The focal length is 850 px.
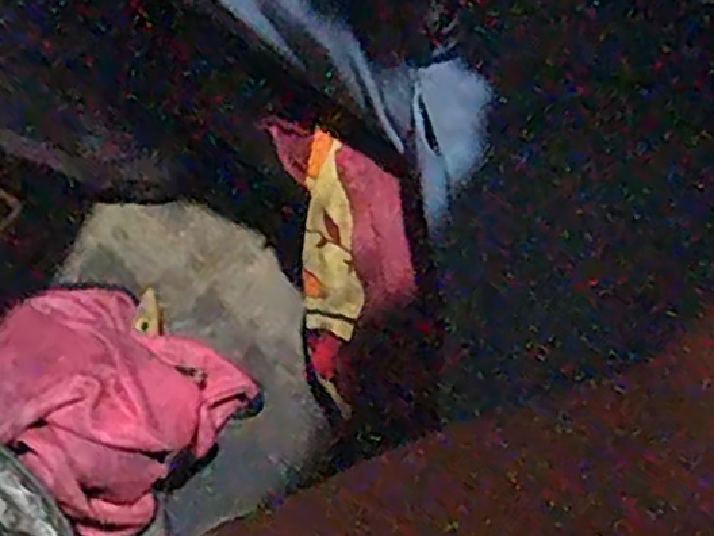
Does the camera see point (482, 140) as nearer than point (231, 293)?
Yes

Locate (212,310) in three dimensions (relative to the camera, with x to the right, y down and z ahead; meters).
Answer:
(-0.122, 0.036, 0.717)

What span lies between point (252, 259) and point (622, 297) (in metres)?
0.416

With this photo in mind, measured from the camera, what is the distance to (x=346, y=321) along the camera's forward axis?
57.0cm

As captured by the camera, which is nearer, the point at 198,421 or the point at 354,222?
the point at 354,222

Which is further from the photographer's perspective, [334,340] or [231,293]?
[231,293]

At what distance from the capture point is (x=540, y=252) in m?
0.407

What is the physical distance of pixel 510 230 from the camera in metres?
0.417

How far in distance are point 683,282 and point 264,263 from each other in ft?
1.424

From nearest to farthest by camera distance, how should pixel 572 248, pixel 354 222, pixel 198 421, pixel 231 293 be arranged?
pixel 572 248 < pixel 354 222 < pixel 198 421 < pixel 231 293

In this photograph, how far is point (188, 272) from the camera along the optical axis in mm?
726

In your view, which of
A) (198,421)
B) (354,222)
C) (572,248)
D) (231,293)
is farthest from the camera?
(231,293)

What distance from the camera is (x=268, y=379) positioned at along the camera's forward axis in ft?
2.279

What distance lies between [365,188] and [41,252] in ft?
1.121

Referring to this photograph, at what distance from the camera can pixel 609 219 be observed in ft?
1.280

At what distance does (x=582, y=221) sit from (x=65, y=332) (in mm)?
410

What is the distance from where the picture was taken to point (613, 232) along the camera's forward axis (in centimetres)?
38.8

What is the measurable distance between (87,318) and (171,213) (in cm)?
13.1

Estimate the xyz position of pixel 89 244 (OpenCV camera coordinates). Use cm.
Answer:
(-23.1, -2.0, 73.4)

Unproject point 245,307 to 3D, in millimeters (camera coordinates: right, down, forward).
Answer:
(-95, 34, 720)

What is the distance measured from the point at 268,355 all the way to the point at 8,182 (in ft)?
0.931

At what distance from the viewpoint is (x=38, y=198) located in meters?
0.752

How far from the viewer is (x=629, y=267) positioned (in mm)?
379
